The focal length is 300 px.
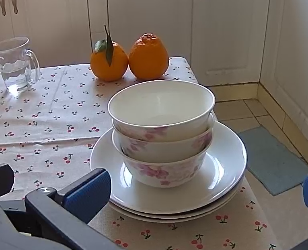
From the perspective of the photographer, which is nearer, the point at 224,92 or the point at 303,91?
the point at 303,91

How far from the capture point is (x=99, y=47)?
55.4 centimetres

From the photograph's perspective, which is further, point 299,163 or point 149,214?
point 299,163

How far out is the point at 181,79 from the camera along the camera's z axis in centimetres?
60.3

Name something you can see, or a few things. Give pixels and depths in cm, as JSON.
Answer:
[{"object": "plates", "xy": [231, 166], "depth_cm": 33.3}]

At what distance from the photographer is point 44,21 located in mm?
1224

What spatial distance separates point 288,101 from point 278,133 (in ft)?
0.546

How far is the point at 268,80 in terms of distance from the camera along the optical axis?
1.410m

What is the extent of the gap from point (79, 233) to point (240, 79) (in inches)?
60.06

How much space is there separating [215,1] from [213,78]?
1.310 feet

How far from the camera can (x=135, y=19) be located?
4.164 ft

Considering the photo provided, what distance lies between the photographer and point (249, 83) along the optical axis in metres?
1.515

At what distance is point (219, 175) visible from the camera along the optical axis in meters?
0.334

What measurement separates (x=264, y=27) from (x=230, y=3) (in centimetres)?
22.0

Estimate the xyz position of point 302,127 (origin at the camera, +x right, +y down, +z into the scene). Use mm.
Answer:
(607, 18, 1126)

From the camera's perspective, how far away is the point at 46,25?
1.238m

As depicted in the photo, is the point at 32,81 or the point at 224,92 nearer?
the point at 32,81

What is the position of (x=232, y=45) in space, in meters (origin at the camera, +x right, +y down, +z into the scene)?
(0.374, -0.389, 1.382)
